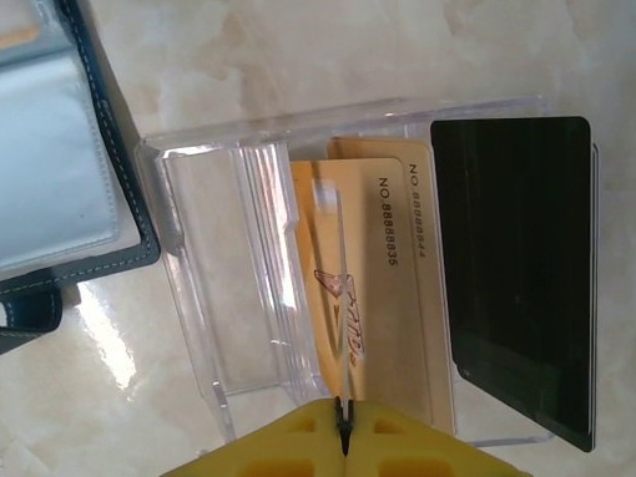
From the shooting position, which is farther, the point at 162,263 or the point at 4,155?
the point at 162,263

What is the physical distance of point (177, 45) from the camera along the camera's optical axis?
0.166 metres

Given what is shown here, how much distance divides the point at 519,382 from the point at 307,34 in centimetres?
13.0

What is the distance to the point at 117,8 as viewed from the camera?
162 millimetres

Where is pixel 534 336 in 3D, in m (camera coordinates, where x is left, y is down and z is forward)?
(-0.057, 0.026, 0.125)

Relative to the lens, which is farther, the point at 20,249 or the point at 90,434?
the point at 90,434

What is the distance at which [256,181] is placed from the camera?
0.589 ft

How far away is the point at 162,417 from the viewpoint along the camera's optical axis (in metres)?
0.204

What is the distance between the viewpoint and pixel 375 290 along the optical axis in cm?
13.1

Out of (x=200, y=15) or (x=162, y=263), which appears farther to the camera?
(x=162, y=263)

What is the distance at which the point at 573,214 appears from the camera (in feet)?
0.354

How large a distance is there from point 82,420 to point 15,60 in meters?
0.137

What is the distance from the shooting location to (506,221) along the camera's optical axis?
126 mm

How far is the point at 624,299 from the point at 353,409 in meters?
0.174

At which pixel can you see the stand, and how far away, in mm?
[212, 313], 192 mm

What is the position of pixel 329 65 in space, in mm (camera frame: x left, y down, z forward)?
(-4, -60, 171)

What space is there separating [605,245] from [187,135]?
17.1 cm

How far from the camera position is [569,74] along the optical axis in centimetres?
17.7
